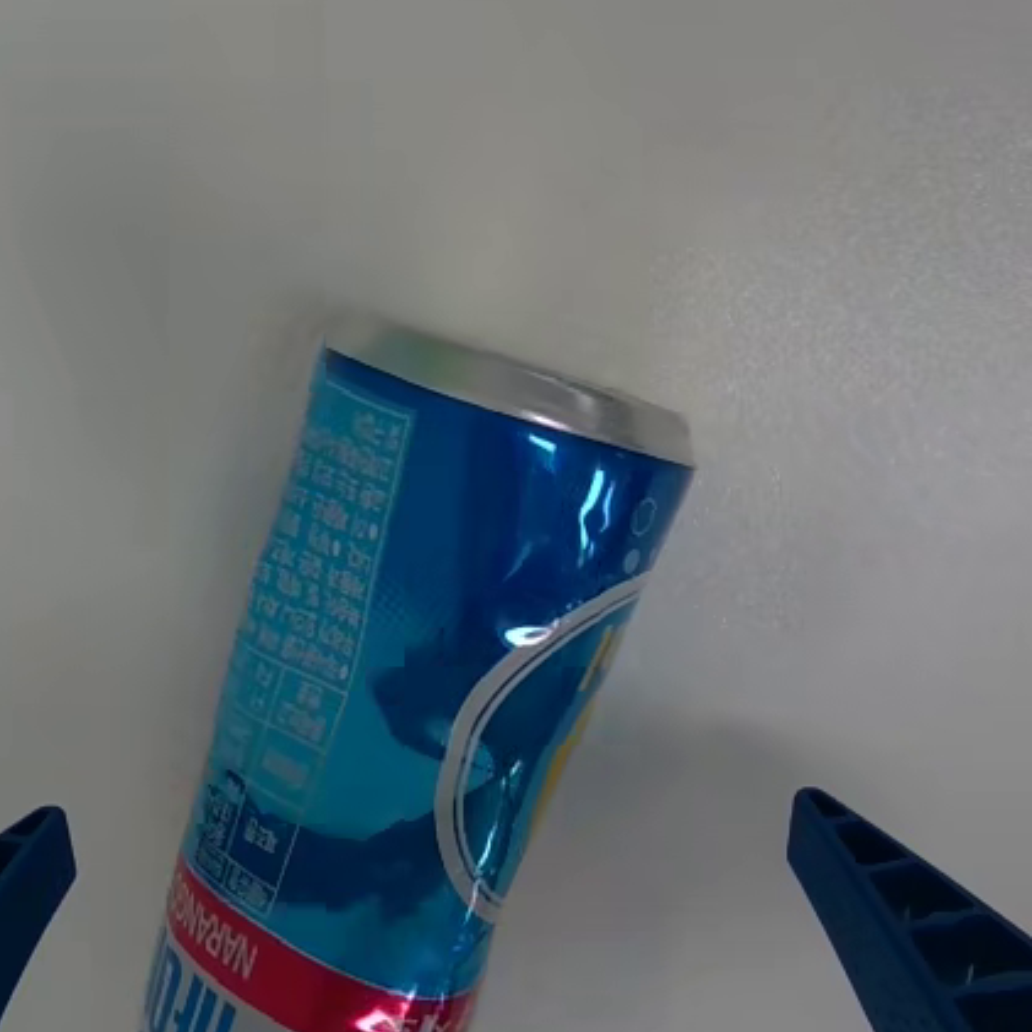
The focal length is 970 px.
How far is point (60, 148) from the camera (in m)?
0.155
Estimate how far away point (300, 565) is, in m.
0.121
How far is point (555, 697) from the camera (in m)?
0.116
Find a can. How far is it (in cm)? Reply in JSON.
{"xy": [442, 584], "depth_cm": 11.2}
